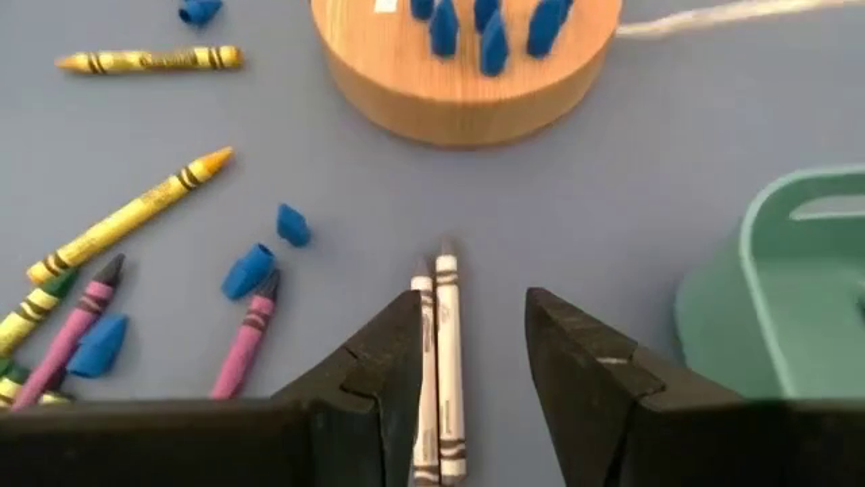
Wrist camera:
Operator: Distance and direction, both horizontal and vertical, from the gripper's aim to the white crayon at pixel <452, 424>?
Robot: 0.003 m left, 0.058 m down
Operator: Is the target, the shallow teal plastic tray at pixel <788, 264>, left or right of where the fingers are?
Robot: right
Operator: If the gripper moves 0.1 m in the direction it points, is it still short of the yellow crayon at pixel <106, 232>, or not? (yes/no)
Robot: no
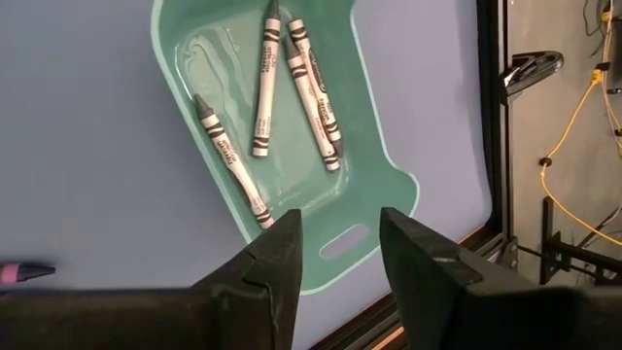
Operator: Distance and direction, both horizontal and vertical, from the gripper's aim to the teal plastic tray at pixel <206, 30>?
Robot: 0.066 m left, 0.068 m up
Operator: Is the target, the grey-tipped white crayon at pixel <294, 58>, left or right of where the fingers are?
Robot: left
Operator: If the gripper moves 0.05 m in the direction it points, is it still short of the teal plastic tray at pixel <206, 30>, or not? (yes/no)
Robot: yes
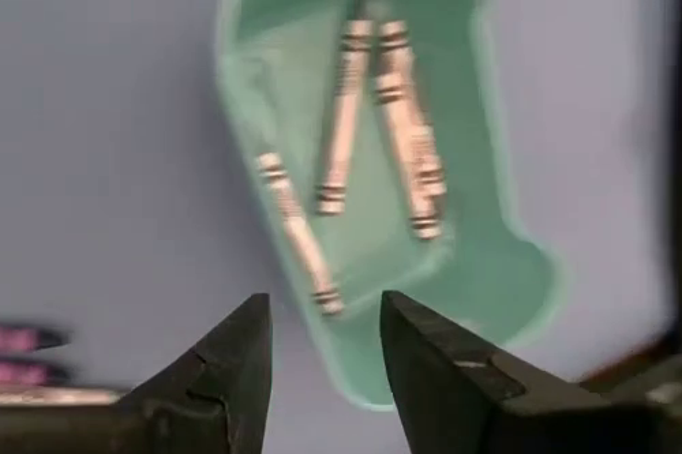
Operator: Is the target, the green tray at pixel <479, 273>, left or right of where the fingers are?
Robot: right
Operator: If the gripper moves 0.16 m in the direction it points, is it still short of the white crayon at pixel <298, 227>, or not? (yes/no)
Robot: no
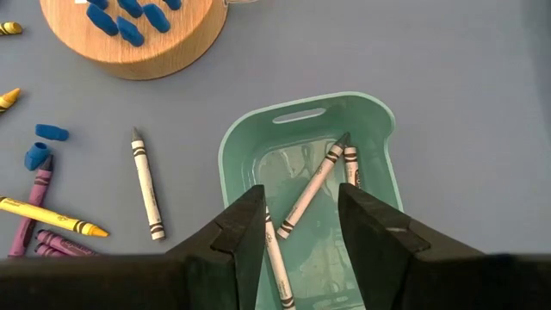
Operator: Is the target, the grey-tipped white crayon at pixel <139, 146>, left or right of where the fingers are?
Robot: left
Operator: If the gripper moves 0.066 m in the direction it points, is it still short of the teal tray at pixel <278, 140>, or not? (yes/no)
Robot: yes
